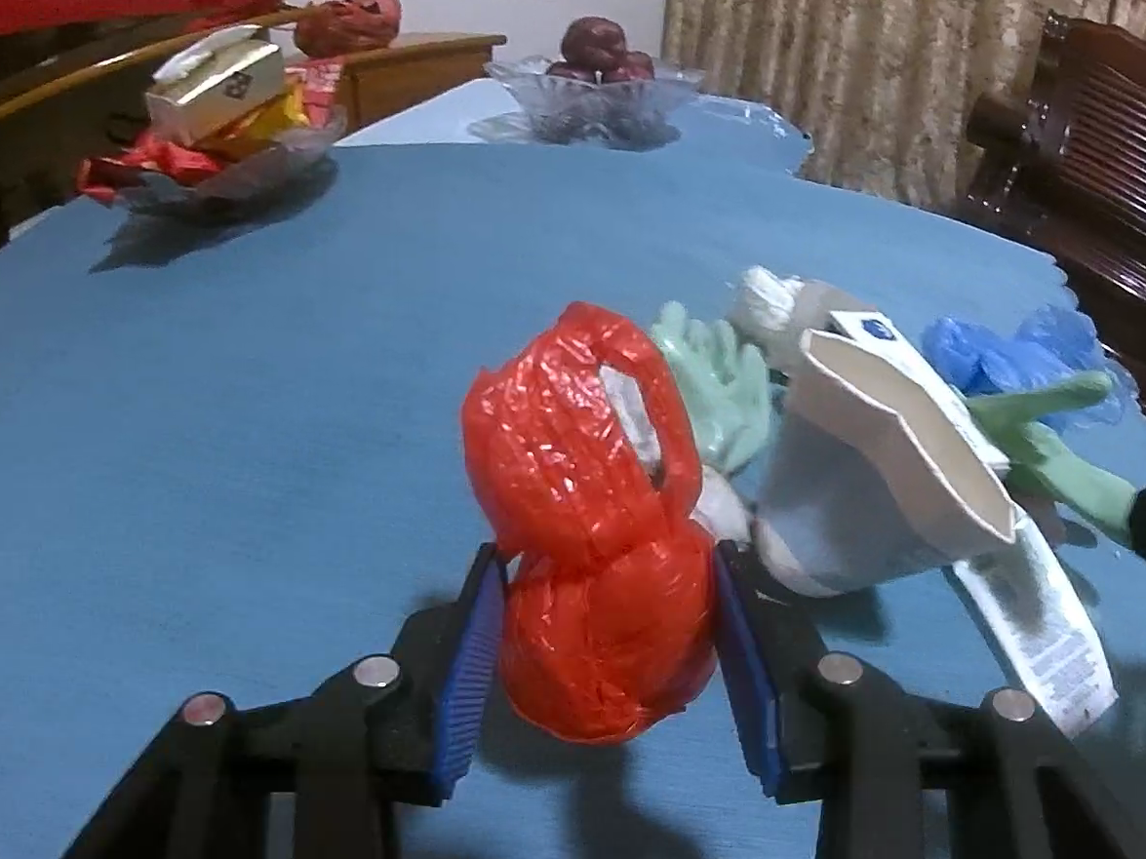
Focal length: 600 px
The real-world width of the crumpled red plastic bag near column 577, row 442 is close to 0.040 m.
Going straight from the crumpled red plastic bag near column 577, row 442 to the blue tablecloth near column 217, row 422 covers 0.248 m.
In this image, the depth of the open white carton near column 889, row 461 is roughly 0.160 m.
